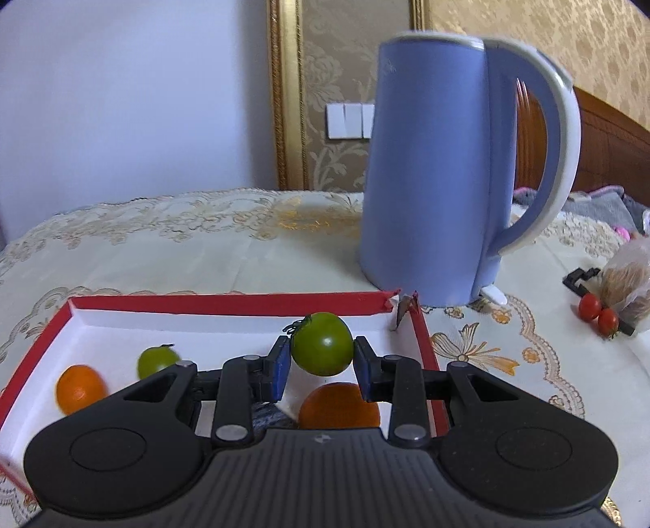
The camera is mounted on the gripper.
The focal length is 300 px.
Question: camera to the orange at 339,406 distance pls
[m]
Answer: The depth is 0.145 m.

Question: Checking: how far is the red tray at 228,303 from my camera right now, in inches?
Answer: 8.8 in or so.

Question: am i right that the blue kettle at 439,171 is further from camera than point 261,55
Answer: Nope.

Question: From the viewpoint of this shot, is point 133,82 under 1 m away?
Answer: Yep.

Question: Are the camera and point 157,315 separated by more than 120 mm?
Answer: Yep.

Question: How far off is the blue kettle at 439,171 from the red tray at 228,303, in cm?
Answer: The distance is about 18.7 cm.

